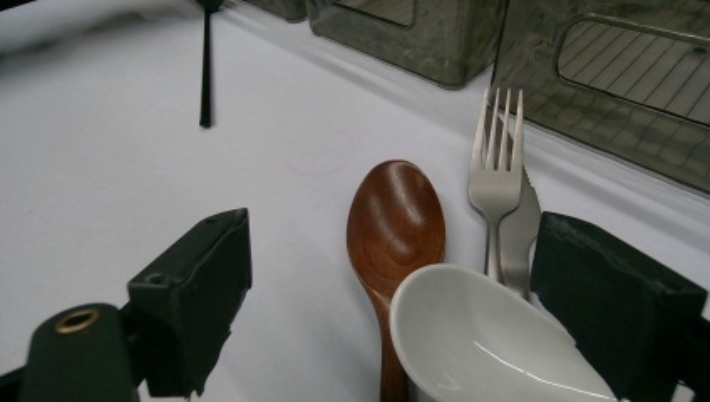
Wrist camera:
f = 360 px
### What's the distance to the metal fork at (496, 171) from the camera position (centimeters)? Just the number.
17.2

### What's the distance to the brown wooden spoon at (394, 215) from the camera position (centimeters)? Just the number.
15.1

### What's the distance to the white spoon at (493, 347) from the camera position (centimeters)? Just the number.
11.3

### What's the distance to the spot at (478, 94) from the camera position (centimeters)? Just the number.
22.3

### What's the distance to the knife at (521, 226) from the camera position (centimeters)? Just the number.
15.5

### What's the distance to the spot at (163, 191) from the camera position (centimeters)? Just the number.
19.7

